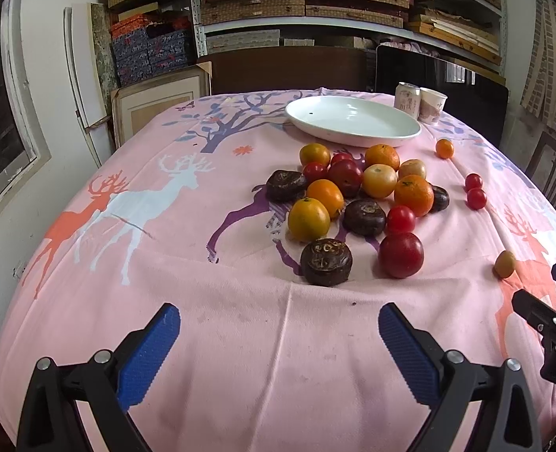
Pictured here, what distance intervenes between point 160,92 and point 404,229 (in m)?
1.390

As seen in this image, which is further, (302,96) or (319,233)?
(302,96)

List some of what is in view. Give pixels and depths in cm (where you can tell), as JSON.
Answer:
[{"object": "pink deer-print cloth", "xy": [203, 294], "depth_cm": 17.8}, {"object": "small yellow-brown fruit", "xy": [505, 263]}, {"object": "dark fruit", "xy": [325, 261], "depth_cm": 17.5}, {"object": "empty white plate", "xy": [351, 120], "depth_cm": 45.1}]

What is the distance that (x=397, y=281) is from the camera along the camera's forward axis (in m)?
0.177

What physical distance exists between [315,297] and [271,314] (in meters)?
0.034

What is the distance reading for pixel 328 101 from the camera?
49.0cm

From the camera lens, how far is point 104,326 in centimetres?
14.9

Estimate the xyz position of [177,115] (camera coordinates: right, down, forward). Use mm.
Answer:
(-267, -300, 564)

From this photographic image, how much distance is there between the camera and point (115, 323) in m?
0.152

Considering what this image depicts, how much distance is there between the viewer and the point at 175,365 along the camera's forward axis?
0.444 ft

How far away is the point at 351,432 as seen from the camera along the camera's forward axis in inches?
3.89

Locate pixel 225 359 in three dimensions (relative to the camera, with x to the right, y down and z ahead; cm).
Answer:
(-3.5, 8.8, 14.1)

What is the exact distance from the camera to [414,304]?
161 millimetres

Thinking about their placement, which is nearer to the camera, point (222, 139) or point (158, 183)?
point (158, 183)

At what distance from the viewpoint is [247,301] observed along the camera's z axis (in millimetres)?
173

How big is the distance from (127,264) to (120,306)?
4.7cm

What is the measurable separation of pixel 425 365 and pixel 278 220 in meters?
0.195

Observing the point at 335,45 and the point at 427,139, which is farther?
the point at 335,45
